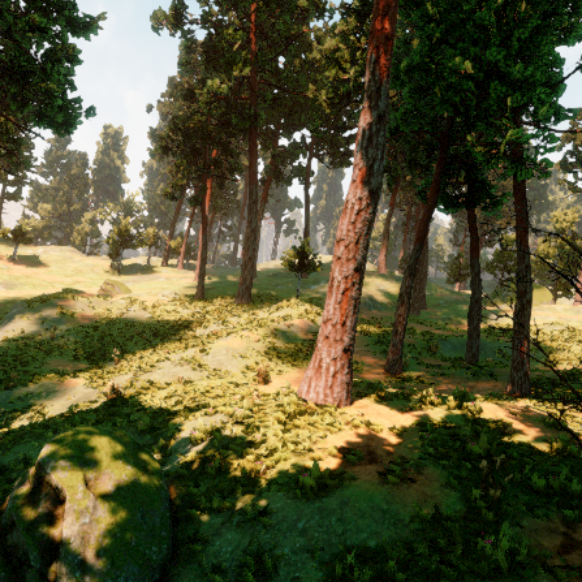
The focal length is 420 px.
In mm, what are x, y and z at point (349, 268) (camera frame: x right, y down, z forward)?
(1796, -736, 12858)

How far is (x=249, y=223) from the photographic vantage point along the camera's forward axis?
35.7 m

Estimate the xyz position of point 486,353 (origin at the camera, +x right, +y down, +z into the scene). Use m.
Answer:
(13.12, 4.04, 28.88)

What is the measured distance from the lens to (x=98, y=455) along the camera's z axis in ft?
27.3

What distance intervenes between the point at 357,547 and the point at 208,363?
12.2 metres

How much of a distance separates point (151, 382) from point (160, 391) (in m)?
0.91

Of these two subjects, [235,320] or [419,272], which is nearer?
[235,320]

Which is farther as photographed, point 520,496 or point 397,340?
point 397,340

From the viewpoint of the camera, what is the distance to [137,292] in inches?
1691

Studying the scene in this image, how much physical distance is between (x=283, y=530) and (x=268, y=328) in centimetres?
1570

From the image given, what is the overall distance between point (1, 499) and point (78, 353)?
1552 cm

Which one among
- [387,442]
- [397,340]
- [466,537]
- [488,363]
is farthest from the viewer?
[488,363]

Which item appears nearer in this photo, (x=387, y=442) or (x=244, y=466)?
(x=244, y=466)

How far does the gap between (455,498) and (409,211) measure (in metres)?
61.9

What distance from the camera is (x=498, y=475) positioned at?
366 inches

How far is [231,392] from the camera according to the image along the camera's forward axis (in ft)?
52.6

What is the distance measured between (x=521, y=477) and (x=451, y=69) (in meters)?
15.2

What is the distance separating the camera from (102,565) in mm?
7091

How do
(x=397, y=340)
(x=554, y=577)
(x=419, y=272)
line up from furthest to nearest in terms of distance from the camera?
(x=419, y=272), (x=397, y=340), (x=554, y=577)

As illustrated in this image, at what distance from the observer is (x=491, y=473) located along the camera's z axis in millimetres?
8841

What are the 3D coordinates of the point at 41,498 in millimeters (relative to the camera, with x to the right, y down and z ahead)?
(-4332, 3532, 7559)

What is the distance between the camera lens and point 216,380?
57.9 ft

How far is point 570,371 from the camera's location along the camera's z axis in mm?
19959
